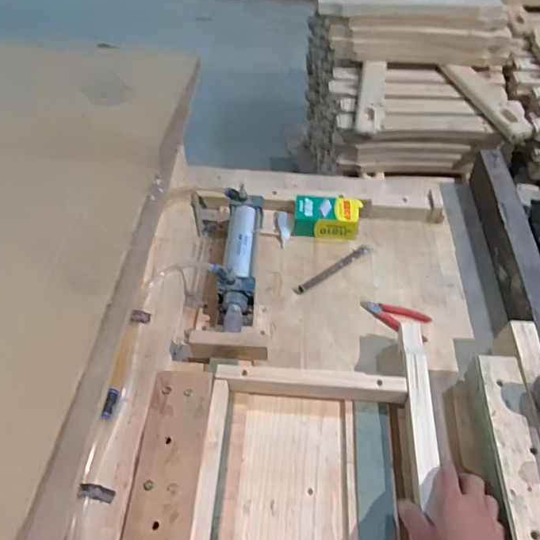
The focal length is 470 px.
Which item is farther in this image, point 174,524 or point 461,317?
point 461,317

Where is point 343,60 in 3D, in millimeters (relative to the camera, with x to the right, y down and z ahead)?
(218, -617, 1405)

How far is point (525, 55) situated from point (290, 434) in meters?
1.299

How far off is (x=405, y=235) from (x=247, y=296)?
35.9cm

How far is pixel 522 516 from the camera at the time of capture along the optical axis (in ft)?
1.773

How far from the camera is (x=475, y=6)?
1.218m

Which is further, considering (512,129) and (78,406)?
(512,129)

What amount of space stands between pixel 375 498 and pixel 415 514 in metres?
0.069

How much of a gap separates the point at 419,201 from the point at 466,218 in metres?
0.113

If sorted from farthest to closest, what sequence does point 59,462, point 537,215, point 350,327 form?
point 537,215 > point 350,327 > point 59,462

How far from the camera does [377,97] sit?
1.229m

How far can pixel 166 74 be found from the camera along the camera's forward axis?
33.81 inches

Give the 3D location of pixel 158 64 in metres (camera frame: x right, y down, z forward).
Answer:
(-0.202, -0.371, 0.872)

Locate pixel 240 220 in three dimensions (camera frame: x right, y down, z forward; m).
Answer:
(-0.052, -0.088, 0.843)

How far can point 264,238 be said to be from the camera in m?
0.907

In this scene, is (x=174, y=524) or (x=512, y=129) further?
(x=512, y=129)

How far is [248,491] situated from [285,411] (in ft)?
0.401

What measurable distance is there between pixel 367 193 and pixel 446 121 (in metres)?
0.452

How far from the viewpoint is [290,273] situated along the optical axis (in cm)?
85.9

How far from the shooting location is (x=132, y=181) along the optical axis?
2.629 ft

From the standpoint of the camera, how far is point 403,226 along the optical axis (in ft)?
3.035

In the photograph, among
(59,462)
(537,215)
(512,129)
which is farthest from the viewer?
(512,129)

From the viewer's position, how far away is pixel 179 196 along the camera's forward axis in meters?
0.854
